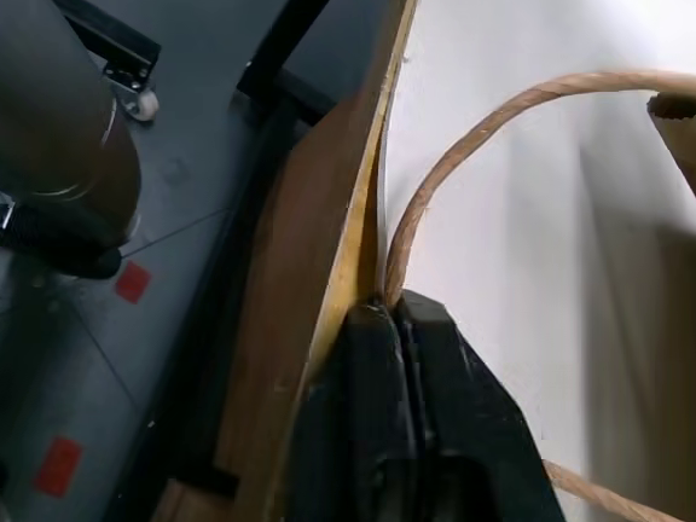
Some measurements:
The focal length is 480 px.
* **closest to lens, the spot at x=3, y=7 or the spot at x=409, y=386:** the spot at x=409, y=386
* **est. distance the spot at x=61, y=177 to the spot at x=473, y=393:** 31.4 cm
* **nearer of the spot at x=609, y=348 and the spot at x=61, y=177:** the spot at x=609, y=348
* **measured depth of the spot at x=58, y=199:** 32.5 cm
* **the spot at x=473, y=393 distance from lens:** 6.7 cm
